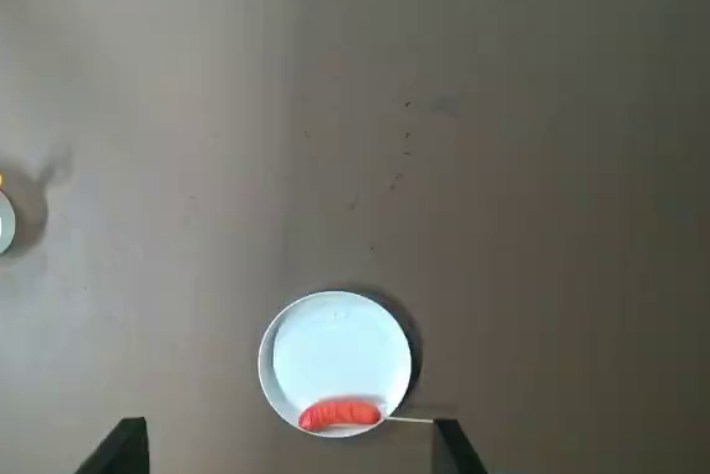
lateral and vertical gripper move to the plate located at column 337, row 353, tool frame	right 28 millimetres / down 117 millimetres
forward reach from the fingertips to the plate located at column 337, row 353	424 millimetres
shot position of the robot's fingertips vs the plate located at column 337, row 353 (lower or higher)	lower
